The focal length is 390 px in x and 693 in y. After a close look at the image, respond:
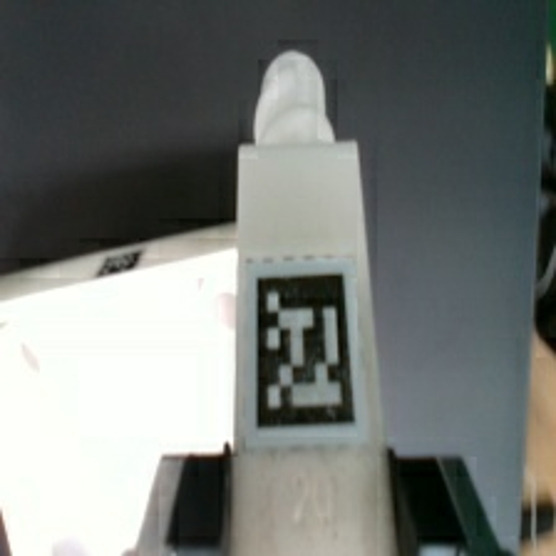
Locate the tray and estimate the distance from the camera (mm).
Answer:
[112,373], 245 mm

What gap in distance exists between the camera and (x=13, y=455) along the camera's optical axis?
0.249m

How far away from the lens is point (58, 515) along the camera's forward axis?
0.258m

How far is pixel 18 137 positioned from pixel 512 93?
287 mm

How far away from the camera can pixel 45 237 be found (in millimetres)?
231

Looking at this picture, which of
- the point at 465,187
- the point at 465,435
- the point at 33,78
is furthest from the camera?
the point at 465,435

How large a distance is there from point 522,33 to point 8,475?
0.351 metres

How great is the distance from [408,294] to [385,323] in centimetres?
1.8

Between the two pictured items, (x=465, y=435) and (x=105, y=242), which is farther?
(x=465, y=435)

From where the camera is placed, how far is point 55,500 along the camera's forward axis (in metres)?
0.256

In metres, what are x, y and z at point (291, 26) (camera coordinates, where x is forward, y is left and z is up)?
(0.220, -0.005, 0.078)

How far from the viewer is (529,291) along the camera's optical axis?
0.262 m

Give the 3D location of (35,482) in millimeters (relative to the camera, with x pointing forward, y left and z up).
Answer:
(253, 158, -76)

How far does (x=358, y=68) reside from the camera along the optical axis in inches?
8.91

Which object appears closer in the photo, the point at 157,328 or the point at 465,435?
the point at 157,328

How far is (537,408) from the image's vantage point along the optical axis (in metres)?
1.262

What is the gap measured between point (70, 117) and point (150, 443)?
0.397 feet

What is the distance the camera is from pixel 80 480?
255mm
